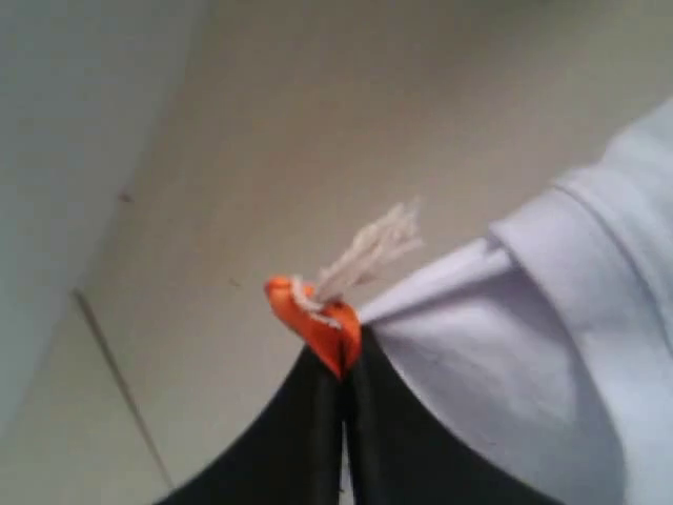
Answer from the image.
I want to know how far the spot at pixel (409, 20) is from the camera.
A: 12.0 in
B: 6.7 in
A
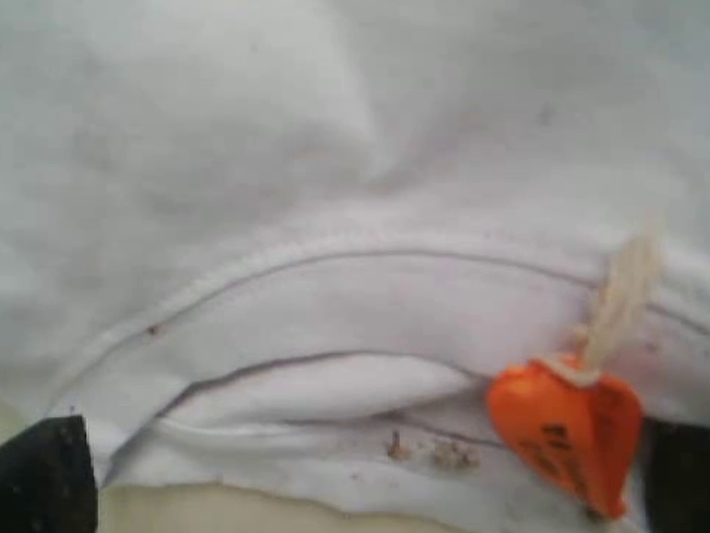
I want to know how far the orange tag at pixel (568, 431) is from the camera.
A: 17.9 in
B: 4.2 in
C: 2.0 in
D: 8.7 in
B
